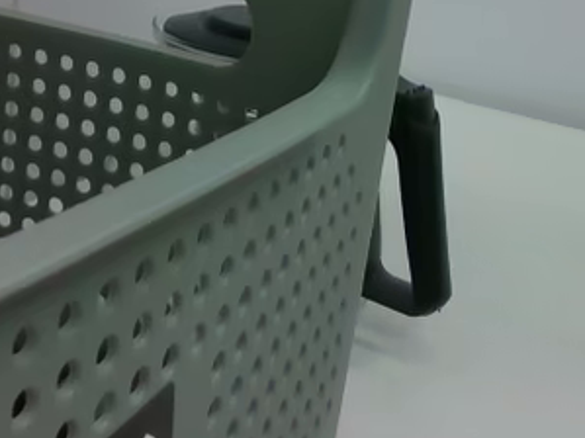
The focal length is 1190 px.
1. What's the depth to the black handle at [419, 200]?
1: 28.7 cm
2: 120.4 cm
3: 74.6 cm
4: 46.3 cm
4
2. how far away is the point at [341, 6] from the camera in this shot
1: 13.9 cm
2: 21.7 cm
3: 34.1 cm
3
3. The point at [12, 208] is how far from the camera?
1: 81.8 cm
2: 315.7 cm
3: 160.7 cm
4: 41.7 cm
4
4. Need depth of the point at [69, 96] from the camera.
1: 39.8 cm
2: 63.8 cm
1
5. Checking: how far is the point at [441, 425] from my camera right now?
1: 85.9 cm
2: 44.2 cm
2
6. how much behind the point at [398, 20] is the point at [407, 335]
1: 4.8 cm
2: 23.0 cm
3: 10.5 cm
2
